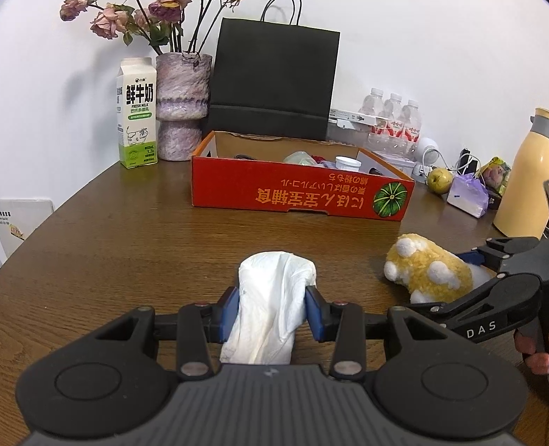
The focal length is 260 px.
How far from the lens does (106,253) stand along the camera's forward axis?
23.3 centimetres

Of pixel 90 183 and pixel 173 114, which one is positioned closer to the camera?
pixel 90 183

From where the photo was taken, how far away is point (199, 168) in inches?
12.52

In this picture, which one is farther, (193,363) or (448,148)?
(448,148)

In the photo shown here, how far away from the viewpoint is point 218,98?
489 mm

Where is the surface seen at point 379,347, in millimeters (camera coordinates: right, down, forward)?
(80, 94, 171)

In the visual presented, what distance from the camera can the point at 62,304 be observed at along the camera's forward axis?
6.37 inches

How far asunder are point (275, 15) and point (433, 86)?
0.501 metres

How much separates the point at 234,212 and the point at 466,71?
874 mm

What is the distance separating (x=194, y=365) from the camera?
5.9 centimetres

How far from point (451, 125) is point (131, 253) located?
91.2 centimetres

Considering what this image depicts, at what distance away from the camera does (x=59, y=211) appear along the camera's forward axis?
0.293 metres

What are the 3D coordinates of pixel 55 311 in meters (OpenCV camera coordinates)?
(-0.185, 0.074, 0.154)

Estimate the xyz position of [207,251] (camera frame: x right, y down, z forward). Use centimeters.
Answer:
(-6.9, 2.9, 26.4)

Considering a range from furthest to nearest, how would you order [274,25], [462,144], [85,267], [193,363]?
[462,144] → [274,25] → [85,267] → [193,363]

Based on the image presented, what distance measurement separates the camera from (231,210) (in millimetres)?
352

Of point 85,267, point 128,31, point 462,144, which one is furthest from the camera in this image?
point 462,144

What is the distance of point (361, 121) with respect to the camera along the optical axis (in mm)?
523

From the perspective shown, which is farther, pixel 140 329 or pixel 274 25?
pixel 274 25

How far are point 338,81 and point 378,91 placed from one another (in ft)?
0.354

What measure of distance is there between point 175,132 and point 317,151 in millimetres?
309

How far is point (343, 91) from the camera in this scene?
1.995ft

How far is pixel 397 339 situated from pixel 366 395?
3.3cm
